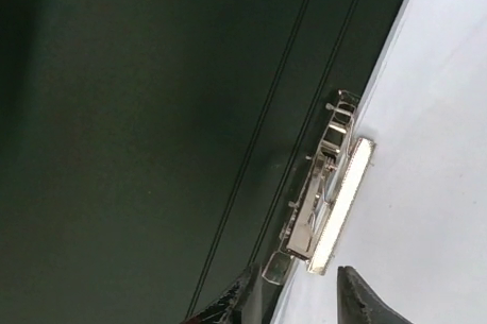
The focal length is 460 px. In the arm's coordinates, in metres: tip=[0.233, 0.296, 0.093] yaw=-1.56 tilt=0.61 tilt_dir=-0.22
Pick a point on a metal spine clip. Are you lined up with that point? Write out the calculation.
Metal spine clip: at (329, 191)
Where the gripper would land if lowered straight down: (276, 208)
Error right in the image: about 0.026 m
Error up in the image: about 0.008 m
Image right, in the arm's axes = (cos(yaw), sin(yaw)) = (cos(-1.56), sin(-1.56)) = (0.011, -1.000)
Image up, in the arm's axes = (-sin(yaw), cos(yaw)) = (1.000, 0.011)
Move = error right * image right + error up * image up = 0.026 * (0.011, -1.000) + 0.008 * (1.000, 0.011) = (0.008, -0.026) m
New position = tip + move = (0.233, 0.296) + (0.008, -0.026) = (0.241, 0.270) m
Length of the move = sqrt(0.008^2 + (-0.026)^2) = 0.027 m
Lined up (within 0.02 m)? 0.027 >= 0.02, so no
